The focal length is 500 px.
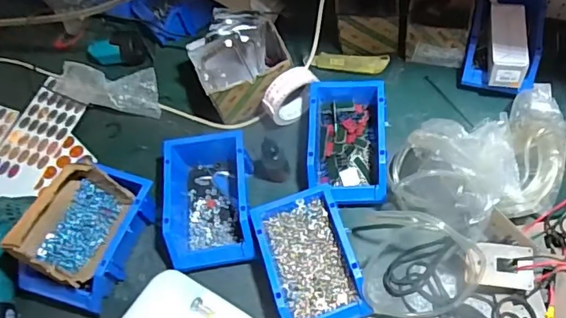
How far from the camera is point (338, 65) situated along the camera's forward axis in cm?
85.0

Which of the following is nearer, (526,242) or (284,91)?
(526,242)

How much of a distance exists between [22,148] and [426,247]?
68.2 centimetres

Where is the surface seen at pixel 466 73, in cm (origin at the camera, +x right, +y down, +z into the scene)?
(29.9, -13.9, 76.2)

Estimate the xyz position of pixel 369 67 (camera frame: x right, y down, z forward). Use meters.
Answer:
(0.152, -0.156, 0.831)

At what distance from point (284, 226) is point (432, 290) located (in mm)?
227

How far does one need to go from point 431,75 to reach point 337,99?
18.0cm

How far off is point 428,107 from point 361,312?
1.153 feet

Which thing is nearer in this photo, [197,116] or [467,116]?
[467,116]

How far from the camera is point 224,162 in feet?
2.751

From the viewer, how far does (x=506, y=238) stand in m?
0.655

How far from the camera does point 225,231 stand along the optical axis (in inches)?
30.32

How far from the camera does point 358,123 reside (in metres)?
0.776

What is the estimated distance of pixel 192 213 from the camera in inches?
30.91

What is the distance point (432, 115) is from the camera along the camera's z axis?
794 mm

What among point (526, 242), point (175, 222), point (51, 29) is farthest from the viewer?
point (51, 29)

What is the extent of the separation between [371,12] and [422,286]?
1.585ft

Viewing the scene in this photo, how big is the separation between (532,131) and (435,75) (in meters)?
0.207

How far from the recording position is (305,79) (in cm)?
76.9

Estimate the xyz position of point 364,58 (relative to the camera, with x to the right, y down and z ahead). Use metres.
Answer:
(0.143, -0.173, 0.838)

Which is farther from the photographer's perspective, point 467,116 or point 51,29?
point 51,29

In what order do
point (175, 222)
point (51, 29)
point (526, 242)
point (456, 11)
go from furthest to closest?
point (51, 29) > point (456, 11) > point (175, 222) > point (526, 242)

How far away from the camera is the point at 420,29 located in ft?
2.496
